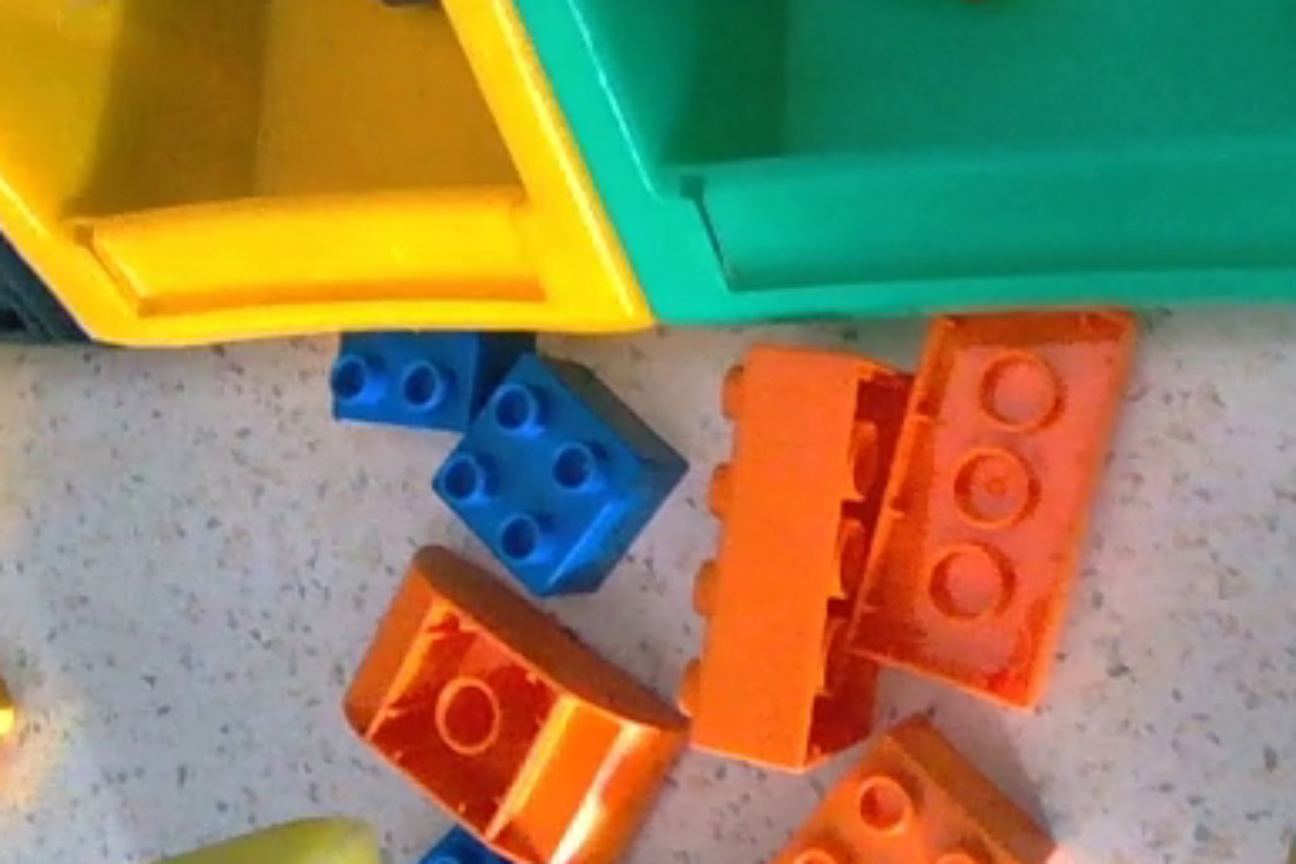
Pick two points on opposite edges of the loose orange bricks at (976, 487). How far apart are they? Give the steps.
Real span ~ 3.2 cm
Edge pixels: (896, 468), (1091, 516)
Apparent span = sqrt((1091 - 896)**2 + (516 - 468)**2) = 201 px
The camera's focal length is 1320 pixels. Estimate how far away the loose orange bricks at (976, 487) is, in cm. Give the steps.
Depth = focal length * real span / apparent span = 1320 * 3.2 / 201 = 21.0 cm
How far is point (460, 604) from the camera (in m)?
0.231
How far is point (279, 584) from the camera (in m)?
0.273
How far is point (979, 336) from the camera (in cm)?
21.5
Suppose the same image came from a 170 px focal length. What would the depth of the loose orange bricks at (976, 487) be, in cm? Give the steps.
Depth = focal length * real span / apparent span = 170 * 3.2 / 201 = 2.7 cm
